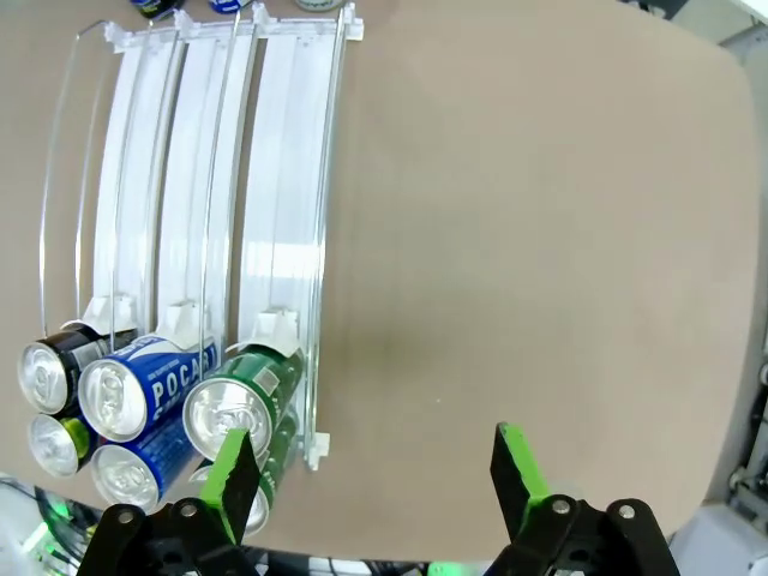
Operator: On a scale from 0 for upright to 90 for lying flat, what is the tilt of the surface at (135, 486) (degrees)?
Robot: 87°
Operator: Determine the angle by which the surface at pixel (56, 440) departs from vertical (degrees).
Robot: 86°
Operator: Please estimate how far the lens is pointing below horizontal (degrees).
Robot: 84°
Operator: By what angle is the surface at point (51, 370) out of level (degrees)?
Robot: 6°
